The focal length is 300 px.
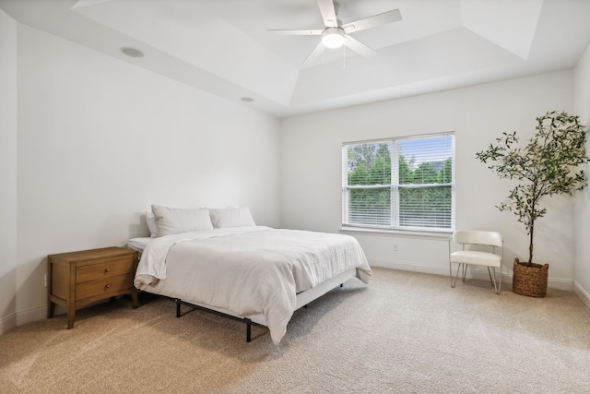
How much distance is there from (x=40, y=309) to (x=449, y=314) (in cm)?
393

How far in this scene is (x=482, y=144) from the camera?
13.6ft

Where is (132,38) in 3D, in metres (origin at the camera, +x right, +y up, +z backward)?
(-1.61, 1.57, -2.97)

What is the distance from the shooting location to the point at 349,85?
14.5ft

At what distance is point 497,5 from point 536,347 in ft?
9.95

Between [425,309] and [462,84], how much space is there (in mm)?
3062

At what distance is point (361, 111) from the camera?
16.7 ft

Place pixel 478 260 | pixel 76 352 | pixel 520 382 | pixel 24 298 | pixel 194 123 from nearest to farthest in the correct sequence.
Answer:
1. pixel 520 382
2. pixel 76 352
3. pixel 24 298
4. pixel 478 260
5. pixel 194 123

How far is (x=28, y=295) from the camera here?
275 centimetres

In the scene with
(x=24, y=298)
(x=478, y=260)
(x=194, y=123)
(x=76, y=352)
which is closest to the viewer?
(x=76, y=352)

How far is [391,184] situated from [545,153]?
1974 millimetres

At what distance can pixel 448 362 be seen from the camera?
6.94 feet

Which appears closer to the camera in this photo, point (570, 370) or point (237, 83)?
point (570, 370)

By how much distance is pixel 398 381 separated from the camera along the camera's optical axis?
1899 mm

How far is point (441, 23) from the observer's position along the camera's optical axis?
3.36 meters

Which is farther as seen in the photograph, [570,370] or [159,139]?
[159,139]

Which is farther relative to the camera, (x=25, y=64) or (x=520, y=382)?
(x=25, y=64)

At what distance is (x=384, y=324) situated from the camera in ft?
9.02

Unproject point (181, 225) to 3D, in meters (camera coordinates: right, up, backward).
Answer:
(-1.35, -0.34, -3.56)

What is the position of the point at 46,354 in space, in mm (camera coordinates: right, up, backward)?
(-1825, -1158, -2203)

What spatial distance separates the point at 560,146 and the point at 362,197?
2637 mm

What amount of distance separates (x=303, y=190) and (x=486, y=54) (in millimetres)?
3408

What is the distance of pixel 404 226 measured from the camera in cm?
481
